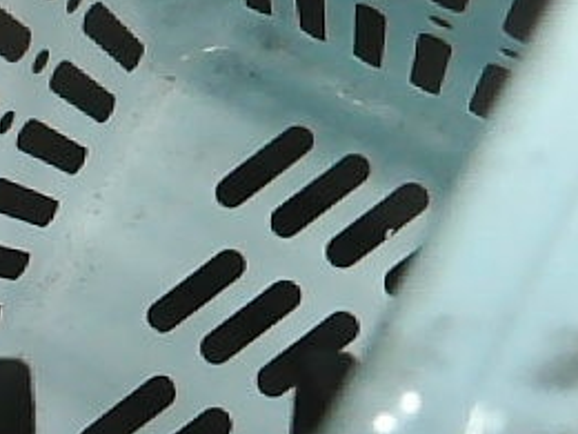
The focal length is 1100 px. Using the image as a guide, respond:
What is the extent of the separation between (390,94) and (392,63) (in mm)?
22

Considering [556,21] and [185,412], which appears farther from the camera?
[185,412]

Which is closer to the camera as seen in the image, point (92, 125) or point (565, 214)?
point (565, 214)

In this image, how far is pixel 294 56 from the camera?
12.39 inches

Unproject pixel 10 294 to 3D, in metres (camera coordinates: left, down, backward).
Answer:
(0.079, 0.022, -0.306)

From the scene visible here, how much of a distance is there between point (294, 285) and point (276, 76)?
6.0 centimetres

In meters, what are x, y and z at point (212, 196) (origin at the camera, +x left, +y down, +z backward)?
(0.022, -0.006, -0.318)

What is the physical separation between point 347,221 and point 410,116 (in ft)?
0.112

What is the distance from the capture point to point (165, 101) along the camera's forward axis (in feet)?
1.052

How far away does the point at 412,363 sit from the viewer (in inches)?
2.85

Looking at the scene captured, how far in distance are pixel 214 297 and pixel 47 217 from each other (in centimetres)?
5.4

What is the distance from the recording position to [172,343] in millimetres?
321

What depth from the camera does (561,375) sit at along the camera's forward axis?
0.074 meters

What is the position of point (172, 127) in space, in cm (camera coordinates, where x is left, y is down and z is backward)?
(3.4, -2.6, -32.0)

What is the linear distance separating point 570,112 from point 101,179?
0.251 m

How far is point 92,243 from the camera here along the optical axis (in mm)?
320

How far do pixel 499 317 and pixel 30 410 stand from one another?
0.052 metres

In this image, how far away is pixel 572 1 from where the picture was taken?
81mm

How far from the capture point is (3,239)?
288 mm

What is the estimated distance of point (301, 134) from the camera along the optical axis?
1.043 feet

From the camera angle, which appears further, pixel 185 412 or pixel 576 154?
pixel 185 412
